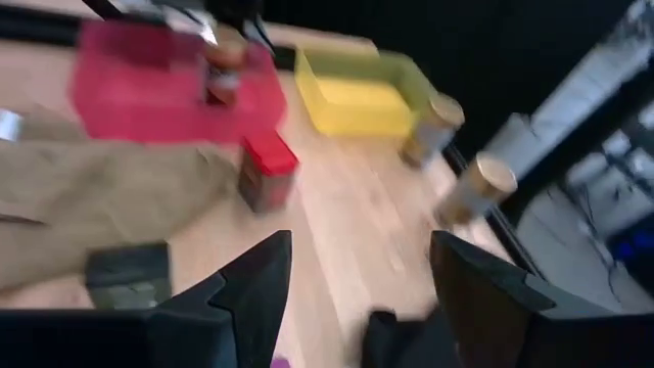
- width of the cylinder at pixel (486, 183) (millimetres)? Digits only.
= 55
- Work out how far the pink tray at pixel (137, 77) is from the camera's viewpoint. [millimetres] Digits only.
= 505
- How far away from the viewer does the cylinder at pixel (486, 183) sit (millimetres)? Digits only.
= 424
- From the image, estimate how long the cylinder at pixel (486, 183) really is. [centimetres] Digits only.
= 10.7
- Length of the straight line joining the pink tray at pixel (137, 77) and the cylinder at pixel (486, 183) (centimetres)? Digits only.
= 52.9
